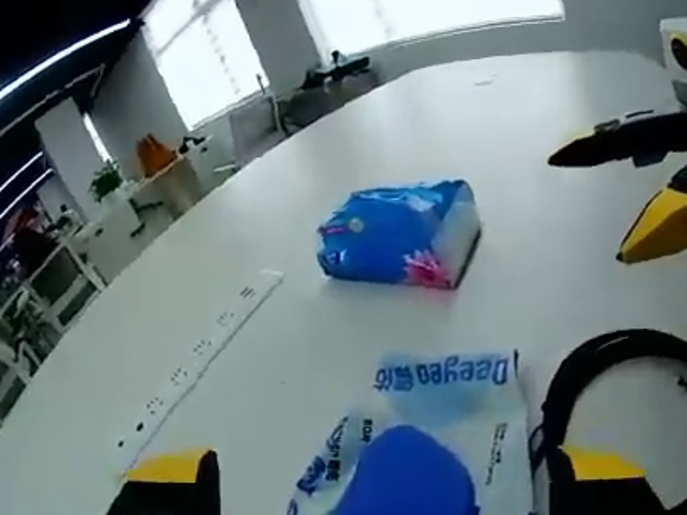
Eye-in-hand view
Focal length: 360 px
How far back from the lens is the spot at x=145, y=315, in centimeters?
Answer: It's roughly 51.1 cm from the lens.
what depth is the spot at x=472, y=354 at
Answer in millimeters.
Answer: Depth: 189 mm.
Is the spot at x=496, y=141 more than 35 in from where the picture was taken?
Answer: Nope.
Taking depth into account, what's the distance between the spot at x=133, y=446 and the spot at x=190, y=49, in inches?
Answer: approx 156.0 in
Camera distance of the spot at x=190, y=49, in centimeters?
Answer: Close to 309.9 cm.
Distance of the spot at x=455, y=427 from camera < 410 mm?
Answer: Yep.
